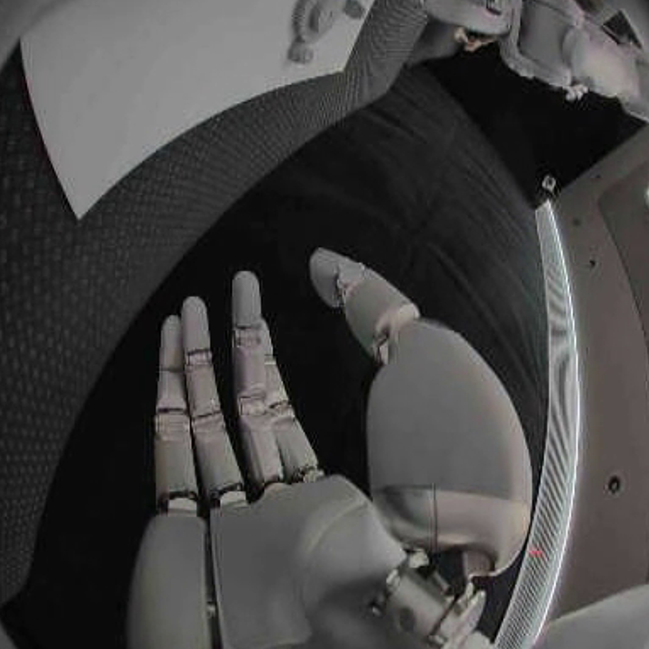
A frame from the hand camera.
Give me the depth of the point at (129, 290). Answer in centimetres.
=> The distance from the camera to the point at (129, 290) is 18 cm.
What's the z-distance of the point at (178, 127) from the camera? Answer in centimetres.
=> From the lens, the point at (178, 127) is about 13 cm away.
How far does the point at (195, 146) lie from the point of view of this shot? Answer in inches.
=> The distance between the lens and the point at (195, 146) is 7 in.
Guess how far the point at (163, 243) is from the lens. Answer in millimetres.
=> The point at (163, 243) appears at a camera distance of 204 mm.
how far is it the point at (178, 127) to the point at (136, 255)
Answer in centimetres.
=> The point at (136, 255) lies at a distance from the point at (178, 127) of about 10 cm.
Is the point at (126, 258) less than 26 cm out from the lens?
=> yes
